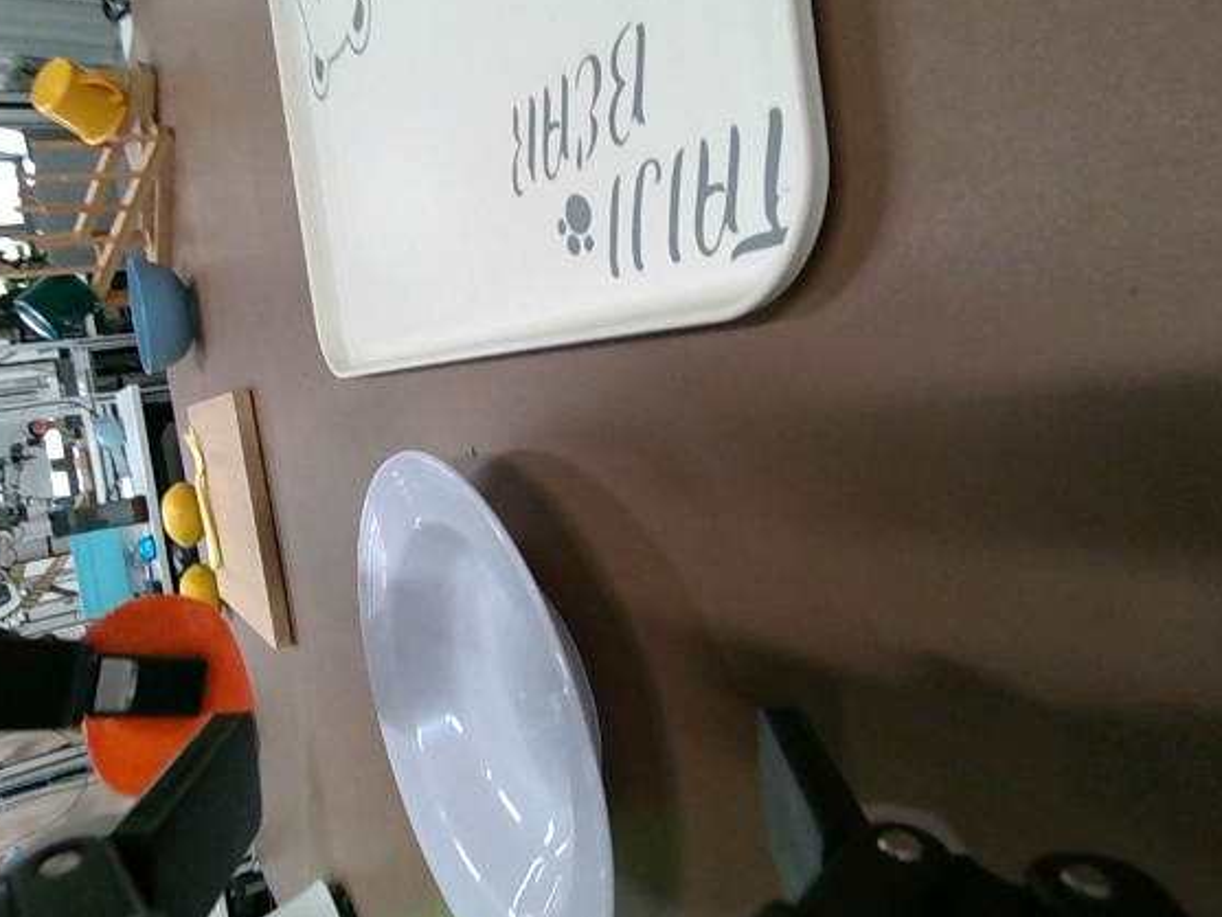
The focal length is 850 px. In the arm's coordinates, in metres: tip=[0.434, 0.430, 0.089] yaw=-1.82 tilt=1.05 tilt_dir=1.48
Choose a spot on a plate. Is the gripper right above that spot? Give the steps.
Plate: pixel (481, 692)
Where the gripper would land: (833, 604)
Offset right in the image ≈ -0.189 m
Offset up in the image ≈ -0.124 m
Image right, in the arm's axes = (cos(yaw), sin(yaw)) = (cos(-1.82), sin(-1.82)) = (-0.247, -0.969)
Image up, in the arm's axes = (-sin(yaw), cos(yaw)) = (0.969, -0.247)
Move = offset right × image right + offset up × image up = -0.189 × (-0.247, -0.969) + (-0.124) × (0.969, -0.247) = (-0.073, 0.214) m
New position = tip + move = (0.434, 0.430) + (-0.073, 0.214) = (0.361, 0.644) m
Length of the move = √((-0.073)² + 0.214²) = 0.226 m
Lined up (within 0.02 m)? 0.226 ≥ 0.02, so no
